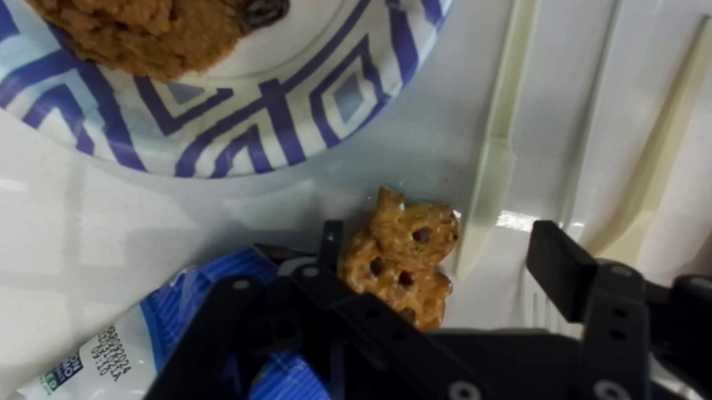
camera range to the surface at (688, 171):
7.6 inches
farther of the surface at (357, 107) and the surface at (580, 144):
the surface at (580, 144)
the surface at (685, 264) vs the surface at (659, 40) depth delta:
1.7 inches
the surface at (656, 71) distance from viewpoint:
6.8 inches
camera depth of the surface at (405, 171):
6.7 inches
true distance the surface at (580, 144) to the surface at (656, 71):
1.7 inches
